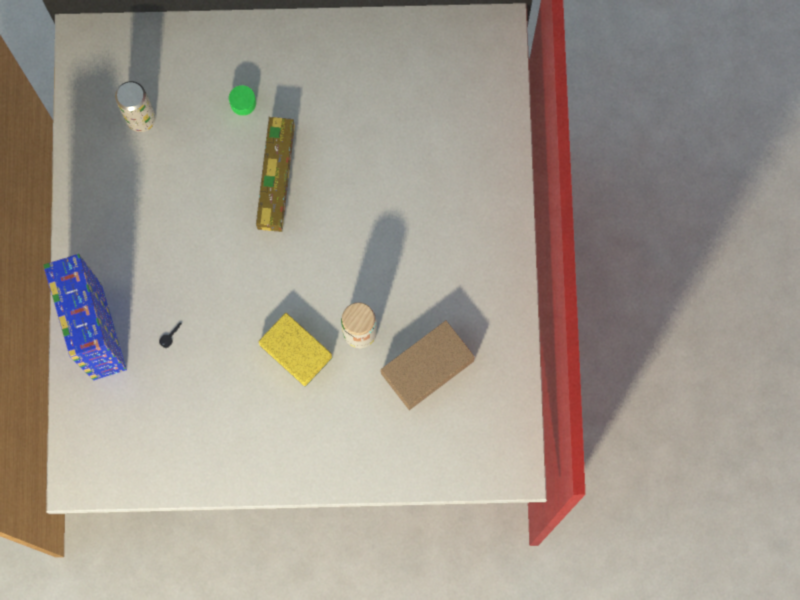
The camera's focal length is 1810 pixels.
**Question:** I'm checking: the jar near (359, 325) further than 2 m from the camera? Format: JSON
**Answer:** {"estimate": true}

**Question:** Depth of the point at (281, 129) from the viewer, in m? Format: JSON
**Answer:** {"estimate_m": 3.20}

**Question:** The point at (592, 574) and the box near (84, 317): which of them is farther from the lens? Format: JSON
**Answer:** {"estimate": "point at (592, 574)"}

